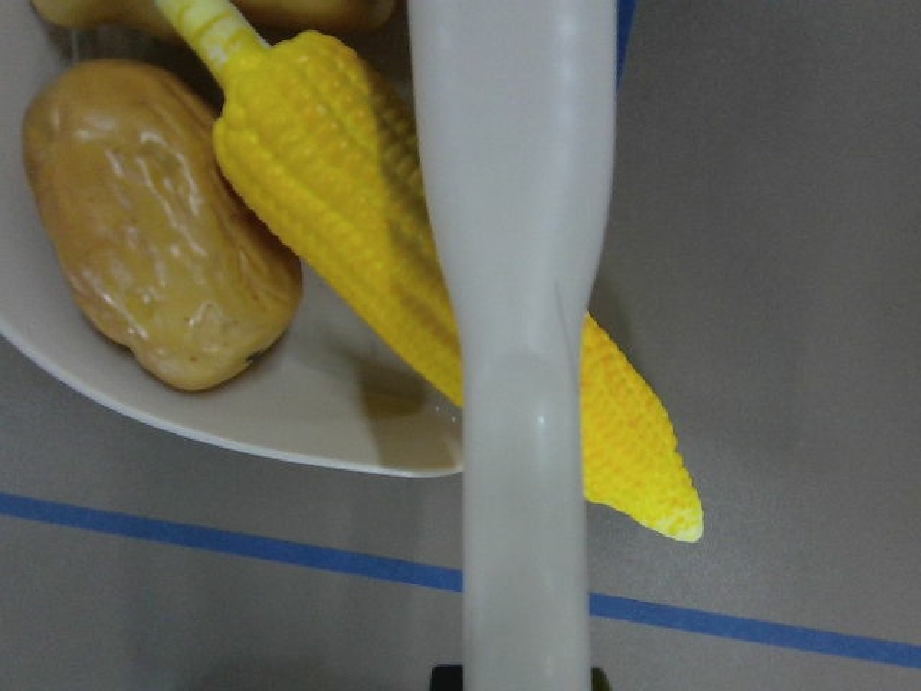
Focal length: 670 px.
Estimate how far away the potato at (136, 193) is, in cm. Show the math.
Actual size: about 9.0 cm
Opposite edges: (66, 72), (240, 371)
Apparent size = sqrt((240 - 66)^2 + (371 - 72)^2) = 346 px
Depth = focal length * actual size / apparent size = 670 * 9.0 / 346 = 17.4 cm
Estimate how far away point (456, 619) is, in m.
0.264
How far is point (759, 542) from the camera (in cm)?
24.2
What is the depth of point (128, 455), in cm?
25.4
